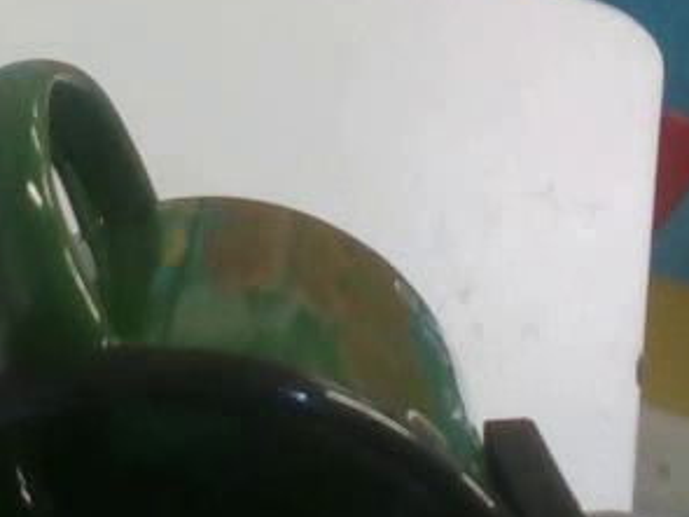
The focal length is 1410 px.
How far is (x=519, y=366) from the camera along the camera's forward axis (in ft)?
1.551

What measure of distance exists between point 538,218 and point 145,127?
0.145 metres

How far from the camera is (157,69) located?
50.4 cm

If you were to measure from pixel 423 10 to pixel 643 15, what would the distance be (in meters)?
0.419

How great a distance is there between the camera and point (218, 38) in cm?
52.3

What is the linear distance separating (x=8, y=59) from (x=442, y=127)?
0.531ft

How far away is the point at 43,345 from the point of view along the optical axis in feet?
0.445

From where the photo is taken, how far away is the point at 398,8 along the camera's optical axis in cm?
56.7

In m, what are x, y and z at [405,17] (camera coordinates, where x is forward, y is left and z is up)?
(0.565, -0.024, 0.096)

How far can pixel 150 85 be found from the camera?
0.498 meters

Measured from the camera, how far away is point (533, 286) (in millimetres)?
497

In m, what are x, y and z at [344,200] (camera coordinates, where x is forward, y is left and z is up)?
(0.493, 0.000, 0.020)

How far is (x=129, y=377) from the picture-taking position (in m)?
0.133

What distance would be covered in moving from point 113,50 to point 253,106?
2.14 inches

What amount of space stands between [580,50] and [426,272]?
15.1cm

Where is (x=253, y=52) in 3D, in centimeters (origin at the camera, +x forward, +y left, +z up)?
(52.5, 3.4, 7.7)

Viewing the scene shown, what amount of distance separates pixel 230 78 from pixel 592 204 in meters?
0.141

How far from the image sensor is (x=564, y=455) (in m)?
0.456
